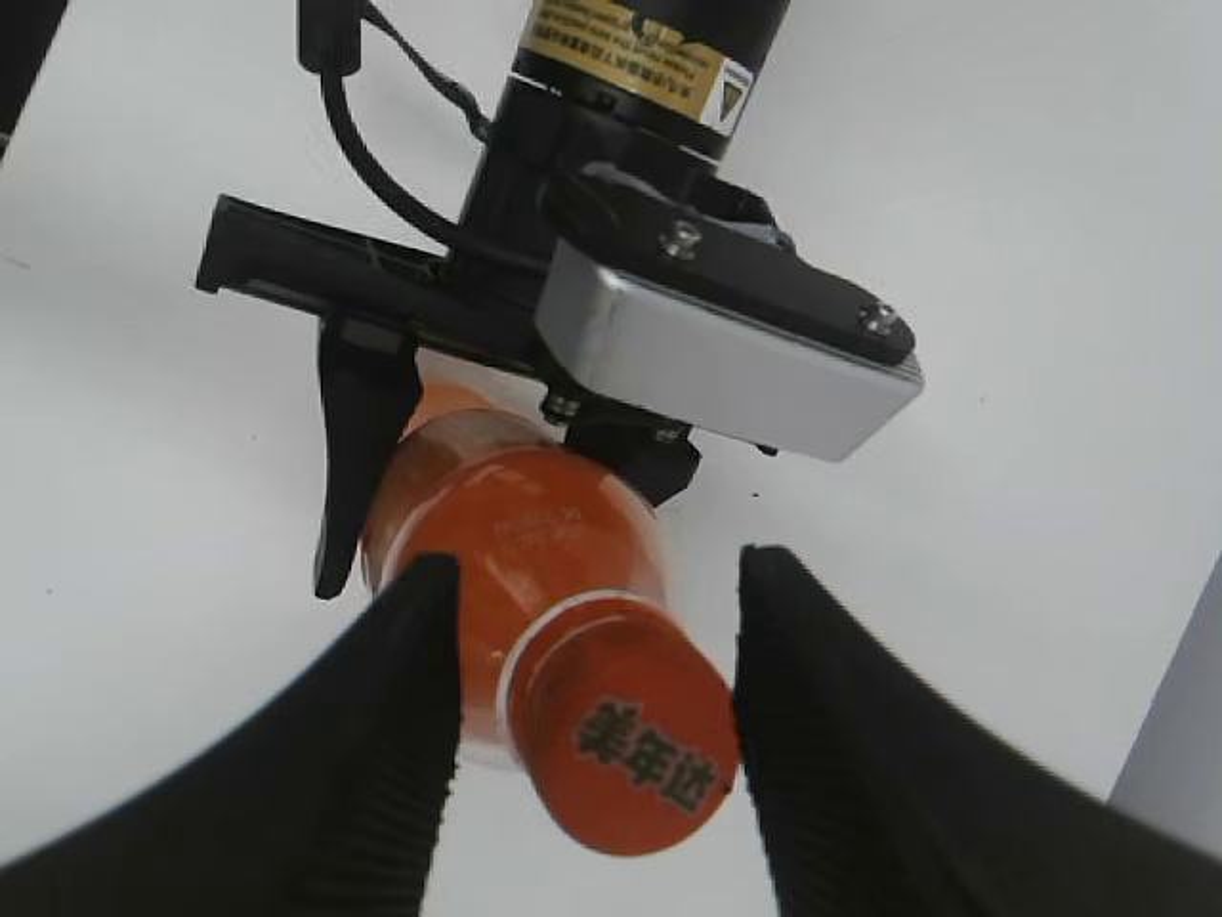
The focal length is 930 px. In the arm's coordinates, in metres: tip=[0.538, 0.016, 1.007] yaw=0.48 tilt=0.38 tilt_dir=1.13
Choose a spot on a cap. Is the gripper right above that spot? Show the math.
Cap: at (642, 755)
Going straight down, the gripper lands at: (578, 587)
Offset right in the picture: about 0.003 m
Offset up in the picture: about -0.017 m
Picture right, in the arm's axes = (cos(yaw), sin(yaw)) = (cos(0.48), sin(0.48)) = (0.887, 0.462)
Picture up, in the arm's axes = (-sin(yaw), cos(yaw)) = (-0.462, 0.887)
Move = offset right * picture right + offset up * picture up = 0.003 * (0.887, 0.462) + (-0.017) * (-0.462, 0.887) = (0.011, -0.014) m
Target = tip + move = (0.538, 0.016) + (0.011, -0.014) = (0.549, 0.002) m
Distance to move = sqrt(0.011^2 + (-0.014)^2) = 0.018 m
Lined up (within 0.02 m)? 0.018 < 0.02, so yes
